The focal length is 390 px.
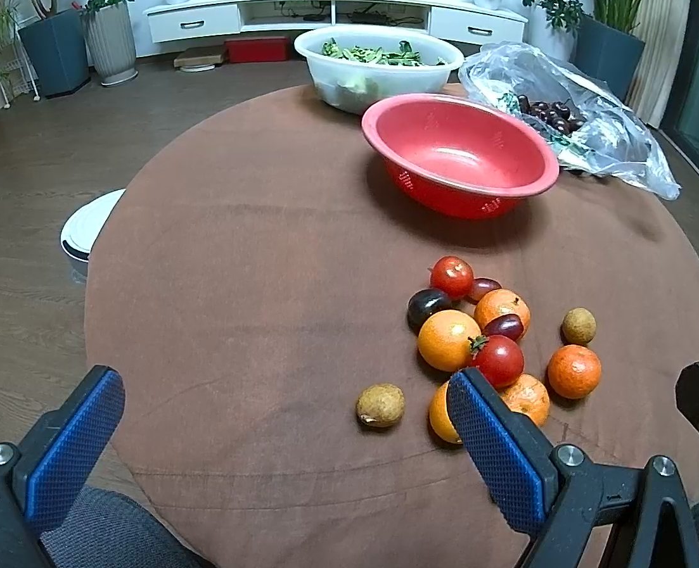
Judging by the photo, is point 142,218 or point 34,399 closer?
point 142,218

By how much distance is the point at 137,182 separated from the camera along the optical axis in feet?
1.247

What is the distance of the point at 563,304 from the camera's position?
0.303 metres

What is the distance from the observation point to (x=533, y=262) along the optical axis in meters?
0.334

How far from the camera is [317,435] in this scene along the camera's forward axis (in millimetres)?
223

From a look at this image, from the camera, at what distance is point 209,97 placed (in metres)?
1.662

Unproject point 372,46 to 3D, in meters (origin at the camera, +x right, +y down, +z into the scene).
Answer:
(0.052, -0.393, 0.570)

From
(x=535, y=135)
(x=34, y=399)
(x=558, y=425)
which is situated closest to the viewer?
(x=558, y=425)

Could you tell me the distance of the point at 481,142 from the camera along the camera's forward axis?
428 millimetres

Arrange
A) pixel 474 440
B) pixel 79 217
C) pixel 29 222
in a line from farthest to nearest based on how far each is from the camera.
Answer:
1. pixel 29 222
2. pixel 79 217
3. pixel 474 440

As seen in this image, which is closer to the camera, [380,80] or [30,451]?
[30,451]

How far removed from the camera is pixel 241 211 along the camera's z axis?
35.5 cm

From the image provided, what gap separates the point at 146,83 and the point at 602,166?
2272 millimetres

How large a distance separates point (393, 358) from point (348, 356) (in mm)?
30

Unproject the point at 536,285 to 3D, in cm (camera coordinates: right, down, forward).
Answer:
(16.4, 0.4, 31.4)

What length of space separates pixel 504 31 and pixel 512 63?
1826mm

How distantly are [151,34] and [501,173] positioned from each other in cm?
213.2

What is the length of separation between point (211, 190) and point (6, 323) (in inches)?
37.13

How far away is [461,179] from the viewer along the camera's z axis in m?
0.404

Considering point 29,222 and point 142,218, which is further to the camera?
point 29,222

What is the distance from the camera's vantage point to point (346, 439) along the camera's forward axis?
22.3cm

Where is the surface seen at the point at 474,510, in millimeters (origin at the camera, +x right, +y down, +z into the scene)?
(78, 132, 195)

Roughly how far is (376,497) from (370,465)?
20 millimetres
